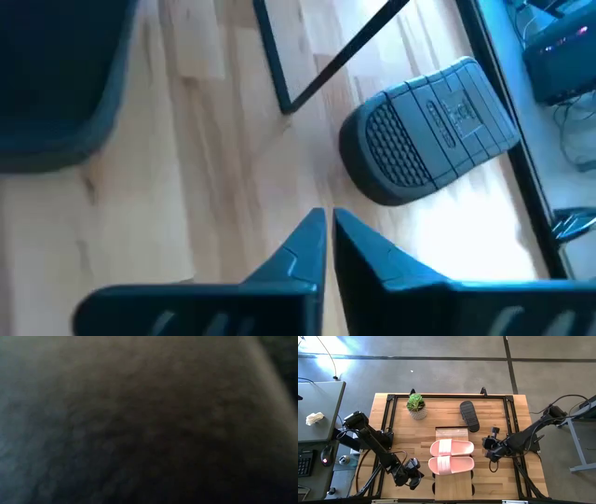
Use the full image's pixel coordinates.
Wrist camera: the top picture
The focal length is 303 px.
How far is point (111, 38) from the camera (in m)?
0.19
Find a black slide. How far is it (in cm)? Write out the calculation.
Pixel: (430, 131)
Edges: (395, 86), (450, 182)
Span in pixels = √((450 − 395)² + (182 − 86)²) = 111 px
Actual span ≈ 8.3 cm
Depth = focal length × actual span / span in pixels = 303 × 8.3 / 111 = 22.7 cm
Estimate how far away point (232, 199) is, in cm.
22.1
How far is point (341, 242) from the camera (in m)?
0.09
